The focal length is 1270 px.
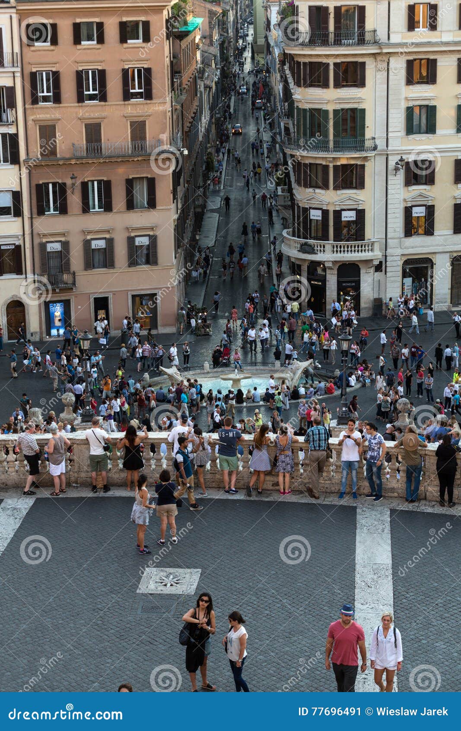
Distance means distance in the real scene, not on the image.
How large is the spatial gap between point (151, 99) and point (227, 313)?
13.3 m

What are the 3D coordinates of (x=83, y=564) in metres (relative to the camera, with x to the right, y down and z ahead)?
(-2.76, 3.73, 23.88)

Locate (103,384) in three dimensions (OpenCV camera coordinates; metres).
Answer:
(-5.43, 0.80, 54.28)

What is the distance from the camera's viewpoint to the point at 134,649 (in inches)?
826

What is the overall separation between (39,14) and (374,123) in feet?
62.0

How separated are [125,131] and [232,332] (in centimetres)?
1179

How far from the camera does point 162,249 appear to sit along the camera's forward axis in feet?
222

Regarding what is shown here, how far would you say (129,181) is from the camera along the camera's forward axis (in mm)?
66375

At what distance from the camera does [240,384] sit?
57781 mm

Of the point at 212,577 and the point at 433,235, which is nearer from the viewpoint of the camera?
the point at 212,577

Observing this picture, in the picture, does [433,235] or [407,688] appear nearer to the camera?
[407,688]

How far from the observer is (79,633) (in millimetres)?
21484

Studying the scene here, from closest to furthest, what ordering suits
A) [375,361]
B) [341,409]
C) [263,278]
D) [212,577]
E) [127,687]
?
[127,687]
[212,577]
[341,409]
[375,361]
[263,278]

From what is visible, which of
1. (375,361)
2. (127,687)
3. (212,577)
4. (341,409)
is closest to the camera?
(127,687)

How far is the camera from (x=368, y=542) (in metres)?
24.4

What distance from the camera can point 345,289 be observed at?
232ft

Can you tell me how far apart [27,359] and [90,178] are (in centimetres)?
1127

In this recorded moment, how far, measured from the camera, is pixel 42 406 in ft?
177

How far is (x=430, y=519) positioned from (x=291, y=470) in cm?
309

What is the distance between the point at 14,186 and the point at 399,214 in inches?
833

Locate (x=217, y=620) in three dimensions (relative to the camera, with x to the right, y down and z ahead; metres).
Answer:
(-0.22, 4.38, 21.80)

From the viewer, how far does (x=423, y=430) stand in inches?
1304

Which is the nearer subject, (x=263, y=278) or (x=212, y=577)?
(x=212, y=577)
